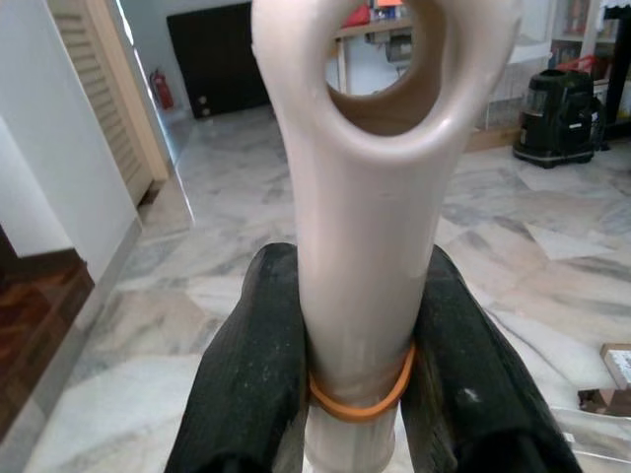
Between the surface at (557, 363) and the surface at (183, 350), the lens is nearest to the surface at (557, 363).
Of the surface at (601, 333) and the surface at (392, 328), the camera is closer to the surface at (392, 328).
The camera's distance to the surface at (347, 330) comes out to 6 cm.
